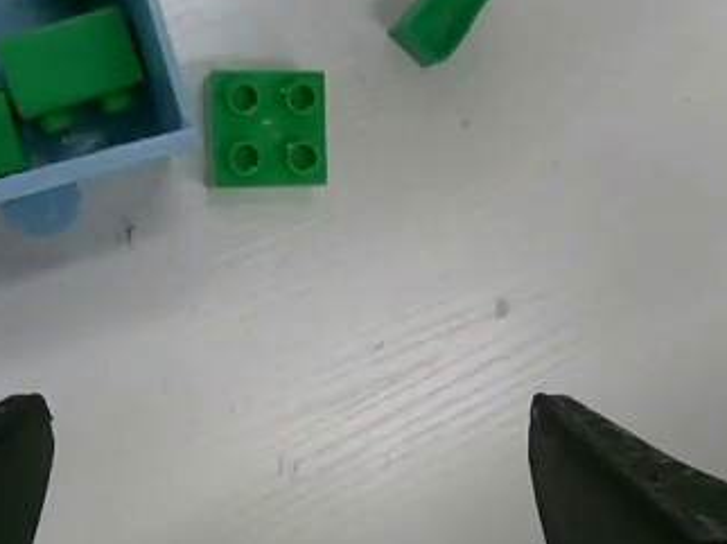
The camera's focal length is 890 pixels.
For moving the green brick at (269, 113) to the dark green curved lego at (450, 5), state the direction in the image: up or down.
up

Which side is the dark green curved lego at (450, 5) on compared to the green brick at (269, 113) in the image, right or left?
right

